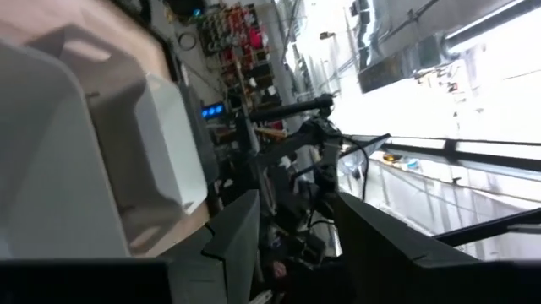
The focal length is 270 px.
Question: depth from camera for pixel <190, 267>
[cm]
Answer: 4.0 centimeters

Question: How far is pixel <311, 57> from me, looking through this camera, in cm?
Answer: 406.3 centimeters

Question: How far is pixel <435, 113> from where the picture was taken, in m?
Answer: 3.450 meters

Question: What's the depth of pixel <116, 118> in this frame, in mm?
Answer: 334 millimeters

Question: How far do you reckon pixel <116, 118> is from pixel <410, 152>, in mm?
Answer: 3983 millimeters

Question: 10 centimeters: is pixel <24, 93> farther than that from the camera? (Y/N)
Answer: Y

